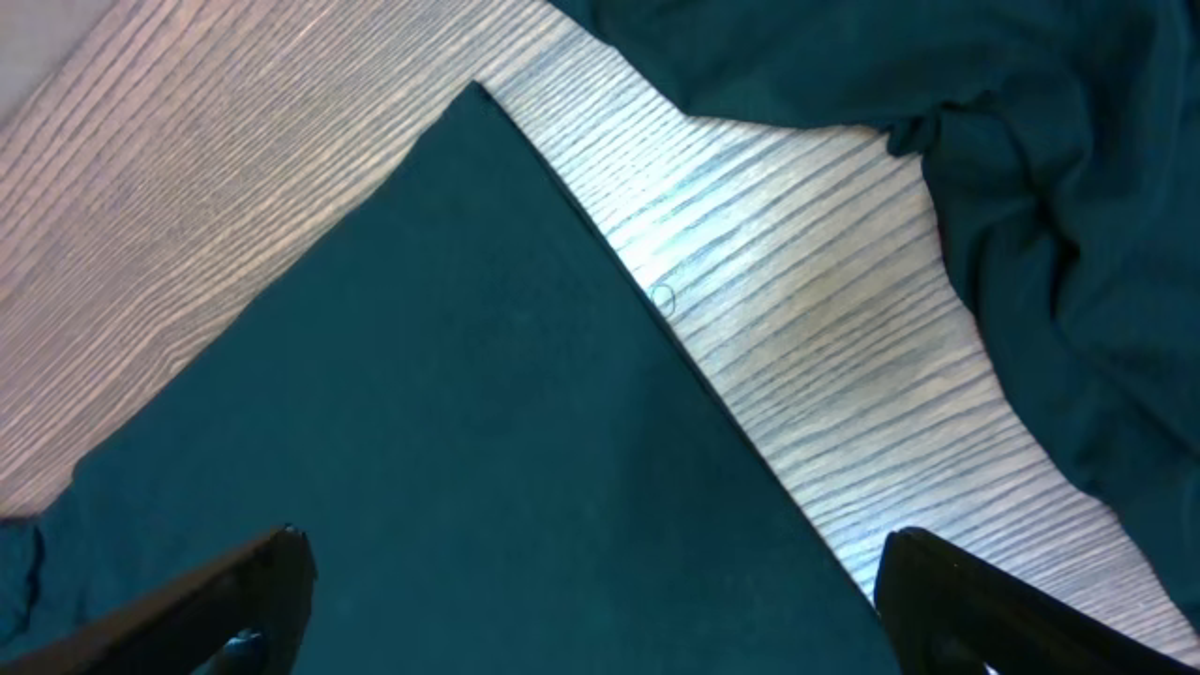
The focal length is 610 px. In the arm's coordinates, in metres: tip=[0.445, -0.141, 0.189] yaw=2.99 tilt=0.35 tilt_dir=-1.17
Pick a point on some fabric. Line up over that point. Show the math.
Fabric: pixel (447, 405)
Where the gripper would land: (675, 357)
Gap right in the picture ~ -0.114 m
Gap up in the picture ~ -0.029 m
Picture right, in the arm's axes = (cos(yaw), sin(yaw)) = (cos(2.99), sin(2.99)) = (-0.989, 0.151)
Picture up, in the arm's axes = (-sin(yaw), cos(yaw)) = (-0.151, -0.989)
Move = gap right * picture right + gap up * picture up = -0.114 * (-0.989, 0.151) + (-0.029) * (-0.151, -0.989) = (0.117, 0.011) m
Target = tip + move = (0.445, -0.141) + (0.117, 0.011) = (0.562, -0.130) m
Length of the move = sqrt(0.117**2 + 0.011**2) = 0.118 m
Lined up to begin with (within 0.02 m)? 0.118 >= 0.02, so no
